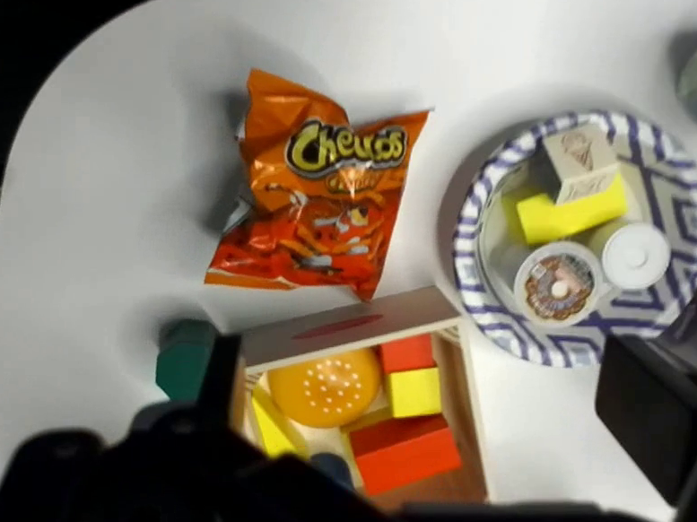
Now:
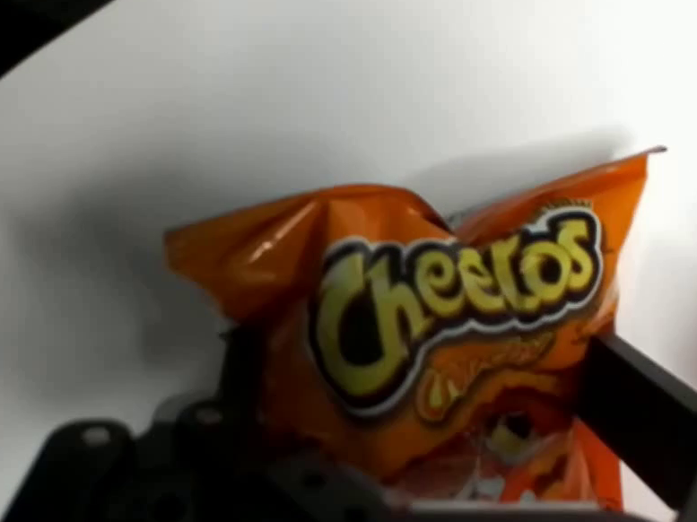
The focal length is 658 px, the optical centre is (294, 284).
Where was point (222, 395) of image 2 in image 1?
on the gripper
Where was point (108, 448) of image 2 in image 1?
on the gripper
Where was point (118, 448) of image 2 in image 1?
on the gripper
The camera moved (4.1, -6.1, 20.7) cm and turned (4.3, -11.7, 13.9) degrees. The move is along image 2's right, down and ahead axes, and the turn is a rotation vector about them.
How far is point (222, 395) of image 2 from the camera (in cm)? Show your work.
Match in image 1: it moves with the camera, so can't triangulate
Estimated depth ≈ 12.5 cm
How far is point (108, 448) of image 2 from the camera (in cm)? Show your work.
Match in image 1: it moves with the camera, so can't triangulate
Estimated depth ≈ 10.7 cm
